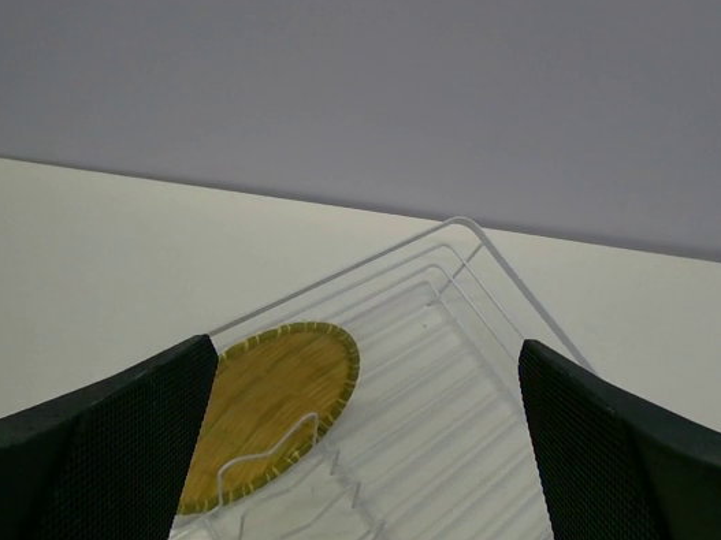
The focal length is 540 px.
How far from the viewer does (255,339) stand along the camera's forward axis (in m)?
0.328

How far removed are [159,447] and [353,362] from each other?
0.304 m

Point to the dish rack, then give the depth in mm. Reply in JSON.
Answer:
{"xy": [469, 402], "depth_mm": 538}

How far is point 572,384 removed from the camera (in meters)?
0.104

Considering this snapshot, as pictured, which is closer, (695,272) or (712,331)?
(712,331)

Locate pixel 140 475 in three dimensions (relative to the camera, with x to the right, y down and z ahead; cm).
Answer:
(-4.4, 4.1, 10.8)

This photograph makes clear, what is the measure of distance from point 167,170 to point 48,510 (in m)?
0.528

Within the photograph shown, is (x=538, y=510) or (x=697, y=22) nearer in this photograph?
(x=697, y=22)

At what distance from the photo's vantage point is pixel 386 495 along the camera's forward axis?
18.41 inches

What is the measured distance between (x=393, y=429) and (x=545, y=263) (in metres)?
0.307

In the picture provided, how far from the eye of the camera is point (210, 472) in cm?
39.4

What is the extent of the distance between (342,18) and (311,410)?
0.316 m

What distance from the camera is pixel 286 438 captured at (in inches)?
16.95

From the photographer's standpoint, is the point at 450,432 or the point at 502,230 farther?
the point at 502,230

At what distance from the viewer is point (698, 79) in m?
0.496

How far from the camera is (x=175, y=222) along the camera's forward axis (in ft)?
1.820

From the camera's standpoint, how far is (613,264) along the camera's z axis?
27.52 inches

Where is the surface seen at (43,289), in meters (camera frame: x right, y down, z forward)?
(-0.280, 0.017, 0.483)
